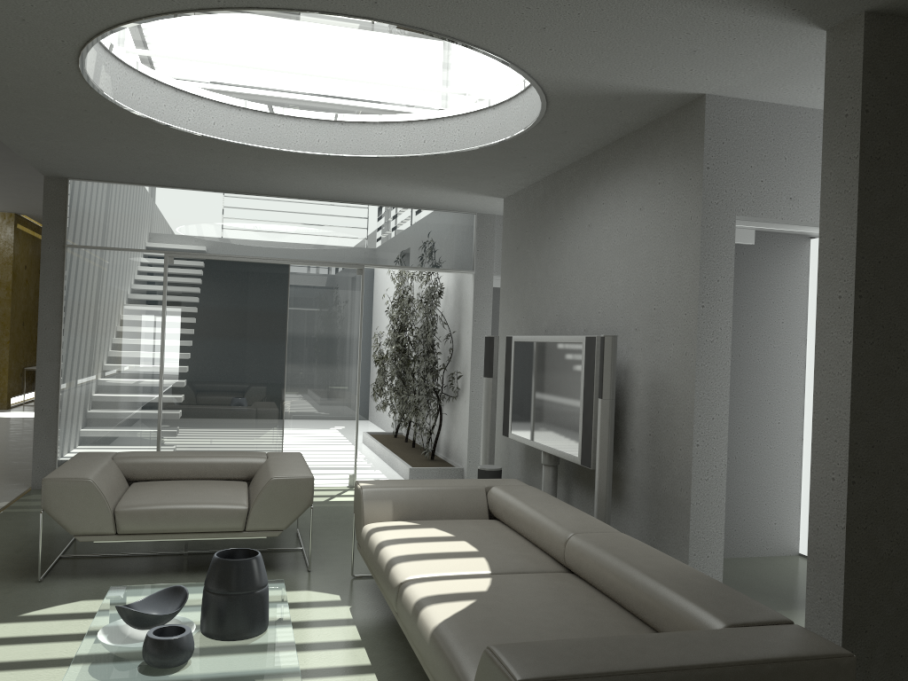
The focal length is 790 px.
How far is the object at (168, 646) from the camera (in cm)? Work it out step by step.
Edge pixels: (142, 647), (194, 647)
Real span ≈ 18.8 cm
Span in pixels = 194 - 142 = 52 px
Distance from the camera = focal length · real span / span in pixels = 790 · 18.8 / 52 = 285.6 cm
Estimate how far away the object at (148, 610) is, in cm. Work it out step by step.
Edge pixels: (121, 618), (188, 594)
Real span ≈ 28.9 cm
Span in pixels = √((188 - 121)² + (618 - 594)²) = 71 px
Distance from the camera = focal length · real span / span in pixels = 790 · 28.9 / 71 = 321.6 cm
